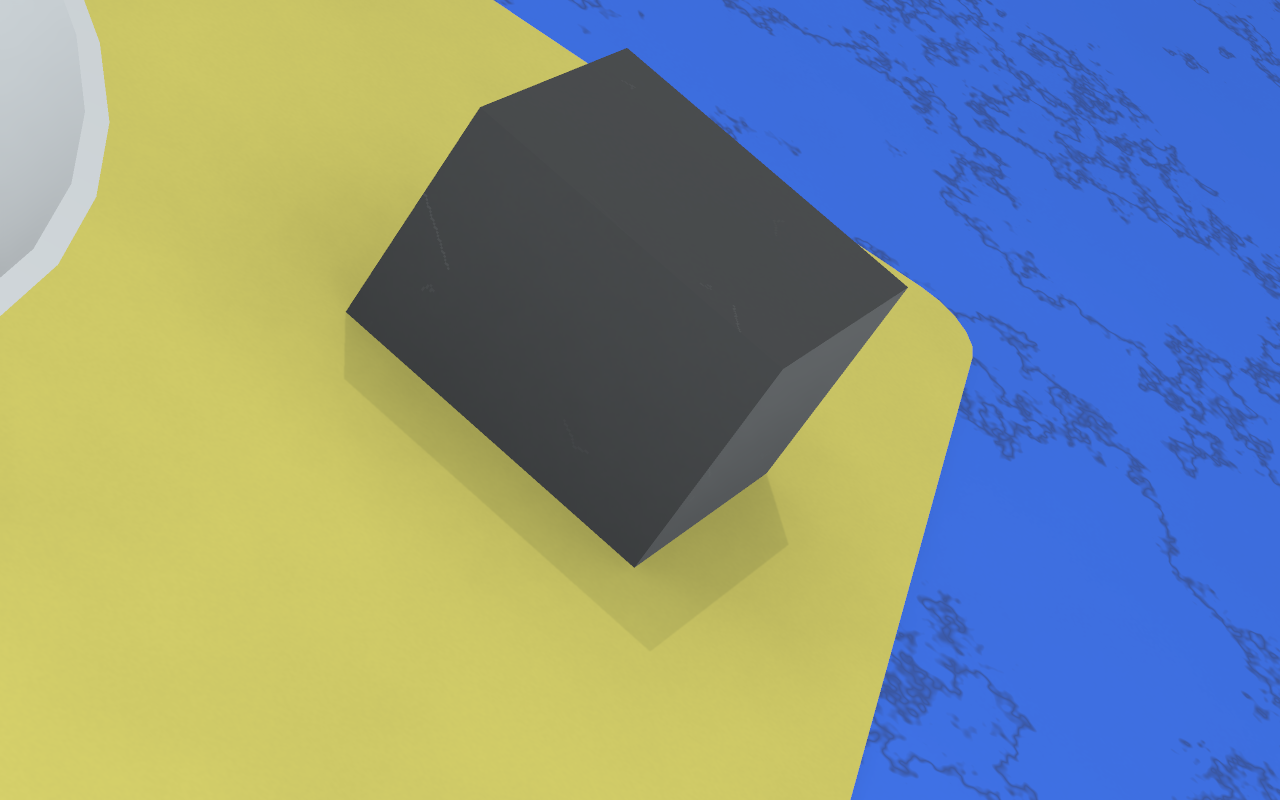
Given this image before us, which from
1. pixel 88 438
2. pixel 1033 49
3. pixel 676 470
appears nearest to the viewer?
pixel 88 438

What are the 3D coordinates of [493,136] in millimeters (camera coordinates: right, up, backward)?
(-20, 36, -465)

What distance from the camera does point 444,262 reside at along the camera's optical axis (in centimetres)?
47.4

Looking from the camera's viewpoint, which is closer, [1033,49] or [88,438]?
[88,438]

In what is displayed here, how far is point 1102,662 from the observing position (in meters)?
0.529

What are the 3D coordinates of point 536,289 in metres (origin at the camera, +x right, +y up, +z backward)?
(-0.014, 0.015, -0.469)

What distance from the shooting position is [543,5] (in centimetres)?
59.8

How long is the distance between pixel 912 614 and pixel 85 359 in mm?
137

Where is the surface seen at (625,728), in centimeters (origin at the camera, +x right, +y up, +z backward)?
(-0.2, -4.3, -44.3)

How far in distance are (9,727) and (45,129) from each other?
6.7cm

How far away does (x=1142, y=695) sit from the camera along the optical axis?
1.731 ft

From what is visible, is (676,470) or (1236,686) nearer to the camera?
(676,470)

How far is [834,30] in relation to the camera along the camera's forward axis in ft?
2.171

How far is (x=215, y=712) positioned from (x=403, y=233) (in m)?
0.098

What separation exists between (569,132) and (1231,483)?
0.181 meters

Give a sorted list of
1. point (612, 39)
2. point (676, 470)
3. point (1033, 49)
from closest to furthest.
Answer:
point (676, 470) < point (612, 39) < point (1033, 49)

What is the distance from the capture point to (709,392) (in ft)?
1.513

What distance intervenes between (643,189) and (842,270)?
1.34 inches

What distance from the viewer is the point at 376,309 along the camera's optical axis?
481mm

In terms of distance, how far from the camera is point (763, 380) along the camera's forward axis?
18.00 inches

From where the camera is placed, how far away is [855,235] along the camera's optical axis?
0.597 metres

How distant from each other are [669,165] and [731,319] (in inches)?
1.36
